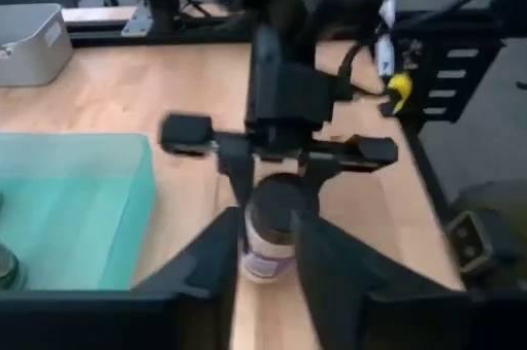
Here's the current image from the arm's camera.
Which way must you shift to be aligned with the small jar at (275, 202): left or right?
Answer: right
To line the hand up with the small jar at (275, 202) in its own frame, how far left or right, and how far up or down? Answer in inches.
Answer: right: 0.8; down: 1.8
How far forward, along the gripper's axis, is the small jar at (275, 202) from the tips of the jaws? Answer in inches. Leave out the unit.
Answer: 4.3
